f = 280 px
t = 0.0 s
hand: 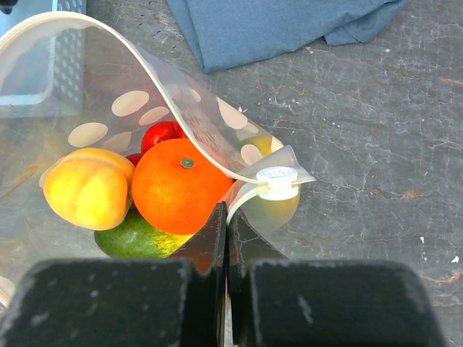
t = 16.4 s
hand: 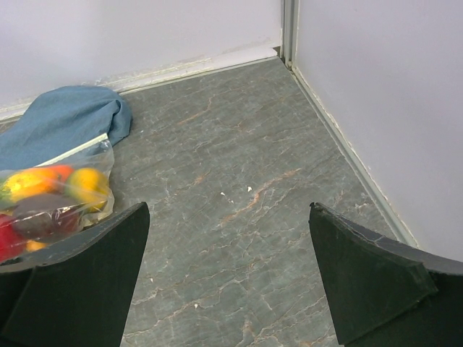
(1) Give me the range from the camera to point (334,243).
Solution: About 4.5 inches.
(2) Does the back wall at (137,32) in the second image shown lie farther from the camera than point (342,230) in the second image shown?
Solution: Yes.
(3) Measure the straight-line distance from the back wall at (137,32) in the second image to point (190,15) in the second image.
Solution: About 5.1 inches.
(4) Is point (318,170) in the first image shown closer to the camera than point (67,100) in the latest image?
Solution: Yes.
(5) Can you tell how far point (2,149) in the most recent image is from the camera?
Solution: About 23.6 inches.
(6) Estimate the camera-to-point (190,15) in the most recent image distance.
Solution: About 26.0 inches.
